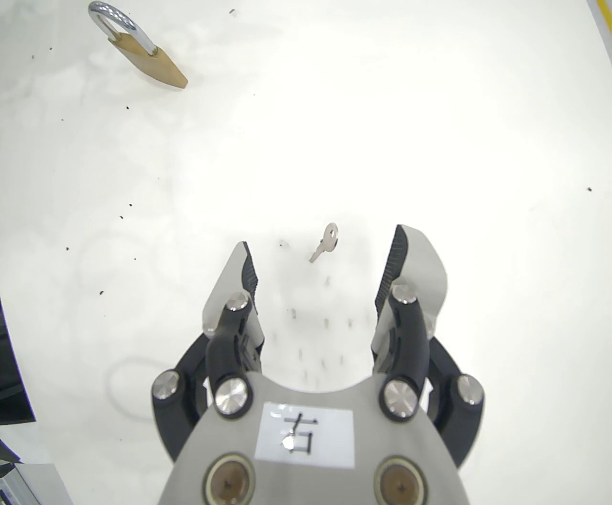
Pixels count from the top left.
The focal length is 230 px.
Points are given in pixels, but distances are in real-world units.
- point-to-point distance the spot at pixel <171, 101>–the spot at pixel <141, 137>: 36 millimetres
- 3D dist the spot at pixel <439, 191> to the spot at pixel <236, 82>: 172 millimetres
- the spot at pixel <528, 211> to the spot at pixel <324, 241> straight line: 158 millimetres
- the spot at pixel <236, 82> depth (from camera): 168 millimetres
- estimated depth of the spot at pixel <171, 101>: 169 millimetres
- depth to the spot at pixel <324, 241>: 164 millimetres
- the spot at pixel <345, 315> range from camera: 166 millimetres
